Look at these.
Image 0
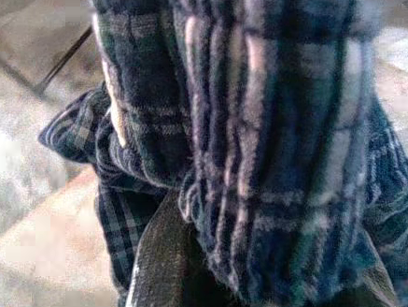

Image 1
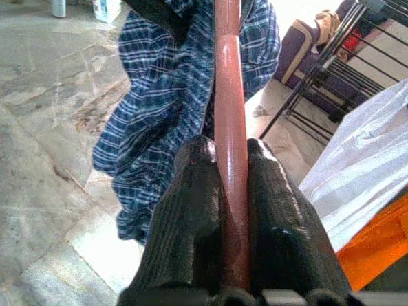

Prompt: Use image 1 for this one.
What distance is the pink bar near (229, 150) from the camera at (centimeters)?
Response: 7.6

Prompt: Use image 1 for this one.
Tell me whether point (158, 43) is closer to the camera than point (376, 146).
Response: Yes.

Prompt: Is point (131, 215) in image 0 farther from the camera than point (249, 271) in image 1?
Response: Yes.

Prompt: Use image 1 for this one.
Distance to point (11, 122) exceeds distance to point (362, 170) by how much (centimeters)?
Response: 35.1

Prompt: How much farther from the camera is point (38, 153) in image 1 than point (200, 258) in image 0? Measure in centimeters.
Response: 91.7

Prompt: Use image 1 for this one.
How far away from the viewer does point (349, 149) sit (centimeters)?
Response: 79.0

